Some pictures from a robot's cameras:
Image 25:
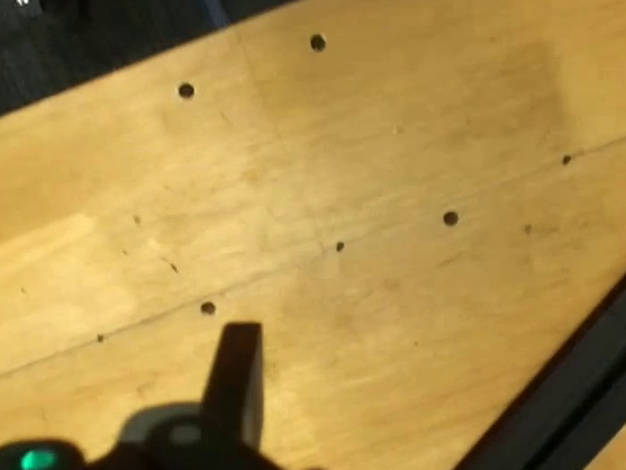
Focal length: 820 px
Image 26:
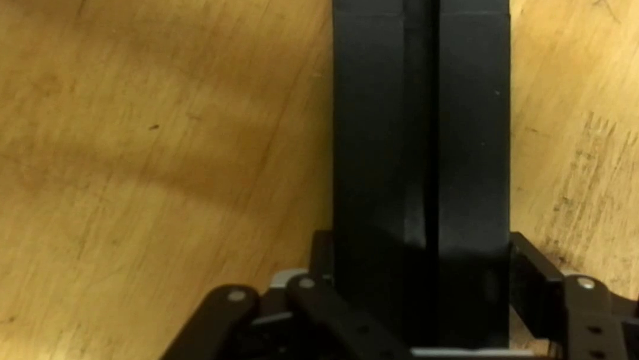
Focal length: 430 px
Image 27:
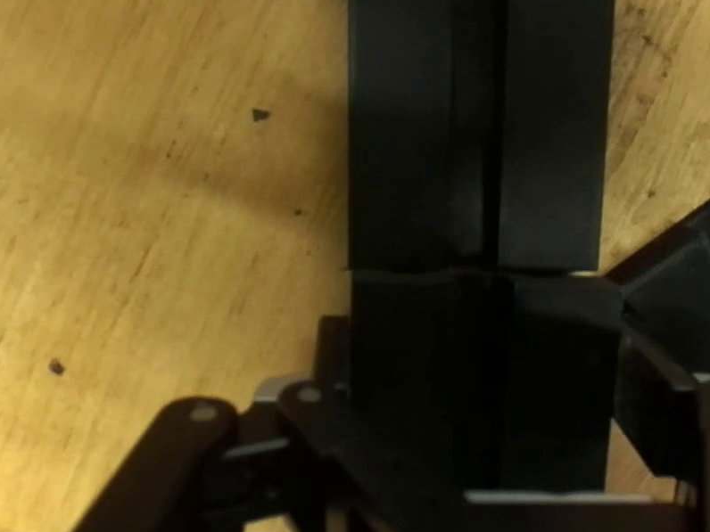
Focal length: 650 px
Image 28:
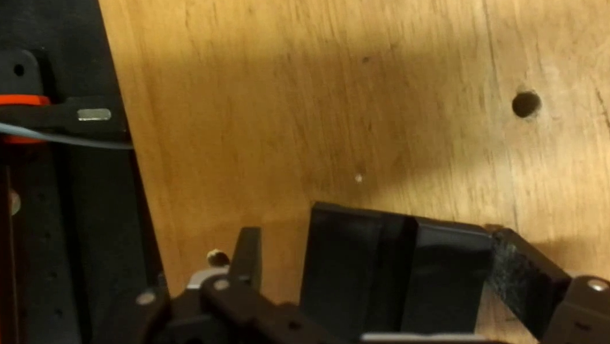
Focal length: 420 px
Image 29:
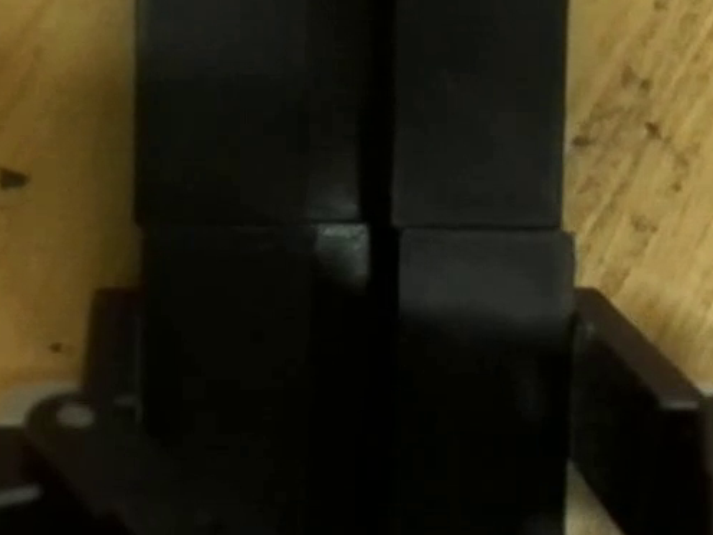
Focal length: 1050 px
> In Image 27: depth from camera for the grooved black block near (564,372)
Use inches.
5.6 in
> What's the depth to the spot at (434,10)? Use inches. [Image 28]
6.1 in
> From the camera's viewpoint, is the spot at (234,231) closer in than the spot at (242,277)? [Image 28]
no
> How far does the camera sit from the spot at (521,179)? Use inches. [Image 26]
6.6 in
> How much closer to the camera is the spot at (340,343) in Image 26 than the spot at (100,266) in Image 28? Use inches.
7.3 in
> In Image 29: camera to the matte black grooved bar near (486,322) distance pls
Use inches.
6.3 in
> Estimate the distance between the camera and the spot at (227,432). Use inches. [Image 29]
6.1 in
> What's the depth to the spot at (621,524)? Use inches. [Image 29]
5.9 in
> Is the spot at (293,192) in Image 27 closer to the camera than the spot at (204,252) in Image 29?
no
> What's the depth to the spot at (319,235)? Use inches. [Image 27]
7.1 in
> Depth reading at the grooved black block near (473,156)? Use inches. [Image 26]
5.7 in
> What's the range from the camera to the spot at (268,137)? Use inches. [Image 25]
19.1 in
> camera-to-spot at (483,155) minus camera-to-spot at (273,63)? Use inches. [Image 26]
-1.1 in
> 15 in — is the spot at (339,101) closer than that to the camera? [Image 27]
yes
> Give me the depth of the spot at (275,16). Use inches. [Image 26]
6.8 in
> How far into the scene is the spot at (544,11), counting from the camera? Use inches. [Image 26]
6.7 in
